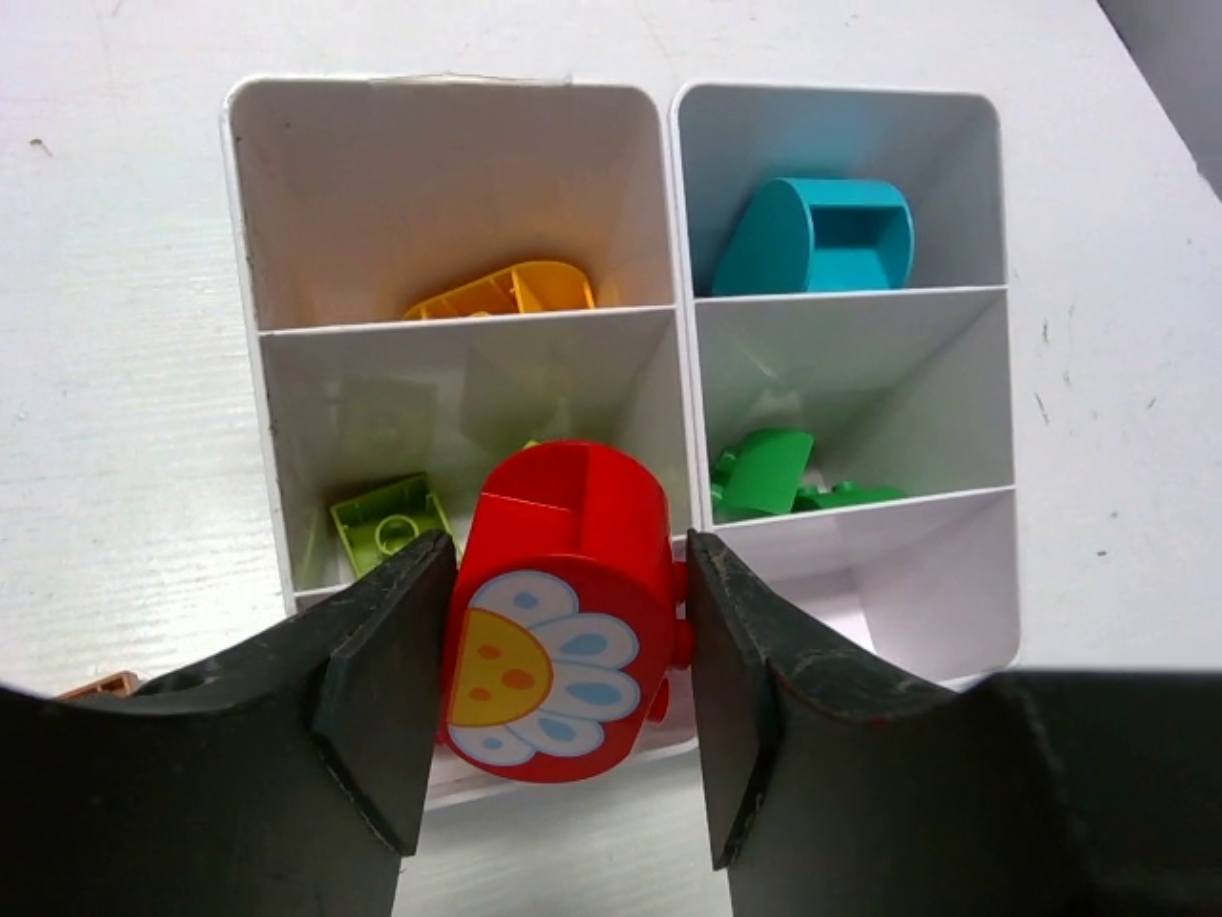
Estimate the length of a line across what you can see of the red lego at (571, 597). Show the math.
Actual size ~ 6.3 cm
Endpoints: (556, 782), (585, 443)
Size in pixels = sqrt((585 - 556)**2 + (782 - 443)**2) = 340 px
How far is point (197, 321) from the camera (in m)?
0.272
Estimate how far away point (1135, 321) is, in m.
0.374
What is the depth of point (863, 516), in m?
0.200
